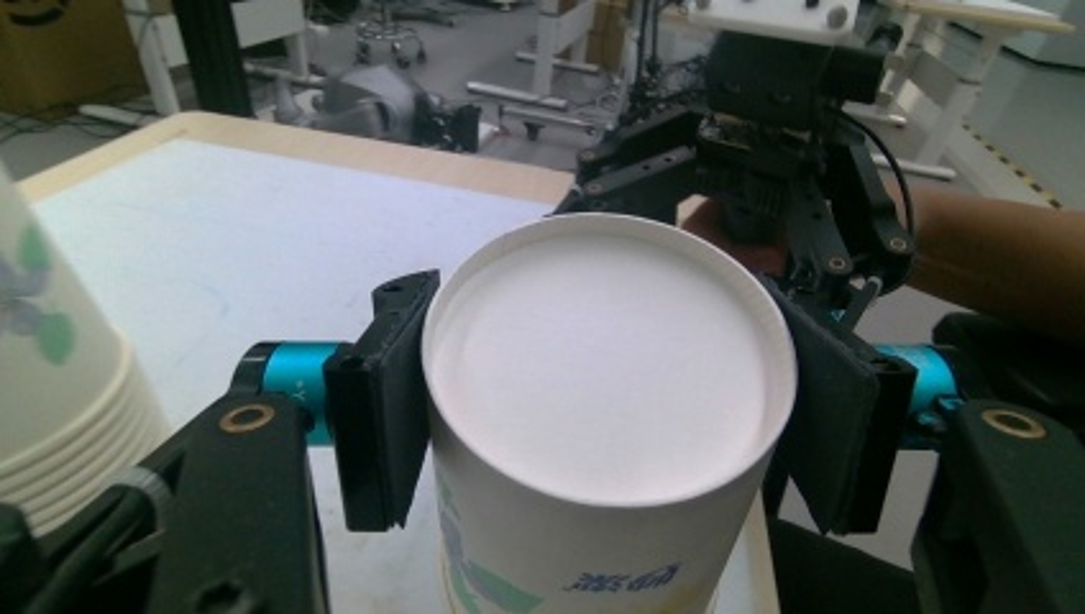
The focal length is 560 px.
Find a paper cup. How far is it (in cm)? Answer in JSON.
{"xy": [607, 351], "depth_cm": 9.0}
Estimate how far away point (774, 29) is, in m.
0.179
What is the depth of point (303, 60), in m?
2.542
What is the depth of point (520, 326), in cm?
9.3
